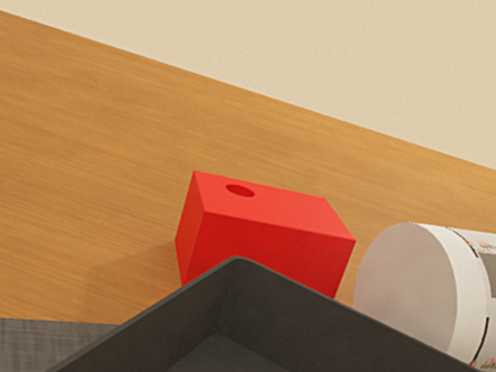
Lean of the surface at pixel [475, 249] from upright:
74°
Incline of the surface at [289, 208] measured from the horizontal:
0°
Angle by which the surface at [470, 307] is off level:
60°
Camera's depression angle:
18°
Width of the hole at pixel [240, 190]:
1.6 cm
